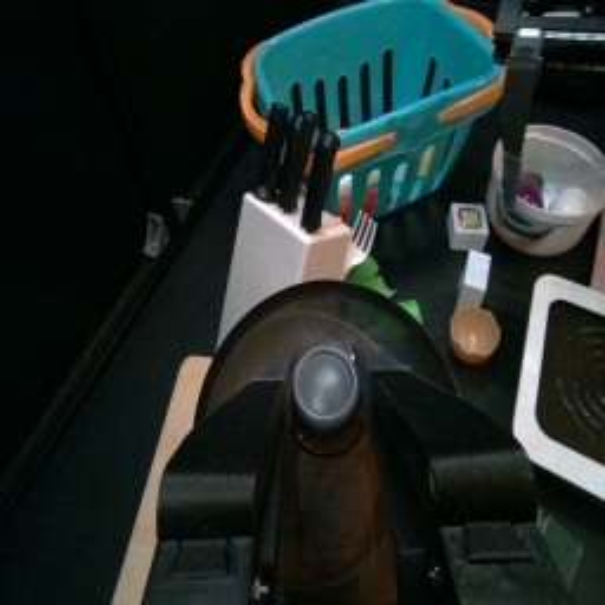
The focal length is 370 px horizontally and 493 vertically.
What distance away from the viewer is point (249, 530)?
7.0cm

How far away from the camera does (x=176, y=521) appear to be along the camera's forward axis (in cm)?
7.0

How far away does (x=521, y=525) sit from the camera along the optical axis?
2.71 inches

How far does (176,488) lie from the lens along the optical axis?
0.232ft

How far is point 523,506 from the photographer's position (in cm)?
6.9

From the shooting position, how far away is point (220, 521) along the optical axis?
7.0 centimetres

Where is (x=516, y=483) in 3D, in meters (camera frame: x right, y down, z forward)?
(0.040, 0.025, 0.069)

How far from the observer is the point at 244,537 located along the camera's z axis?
0.070 m

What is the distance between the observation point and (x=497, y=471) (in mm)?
70

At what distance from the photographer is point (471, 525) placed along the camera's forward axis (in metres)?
0.069
